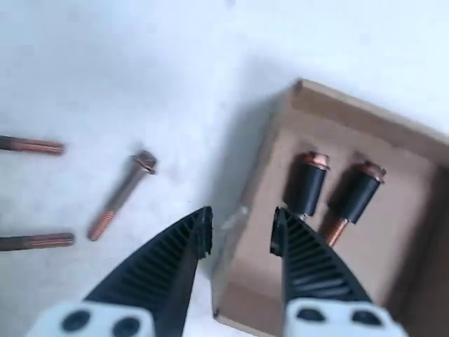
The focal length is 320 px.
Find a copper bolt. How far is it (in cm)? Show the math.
Pixel: (144, 164)
Edge pixels: (92, 225), (151, 155)
Span in the image = √((151 - 92)² + (225 - 155)²) = 92 px
Real span ≈ 6.5 cm
Distance from the camera = focal length · real span / span in the image = 320 · 6.5 / 92 = 22.6 cm
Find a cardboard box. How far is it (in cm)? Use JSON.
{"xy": [395, 249], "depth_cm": 23.4}
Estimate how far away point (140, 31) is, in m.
0.21
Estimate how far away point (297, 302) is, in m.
0.08
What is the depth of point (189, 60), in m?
0.21
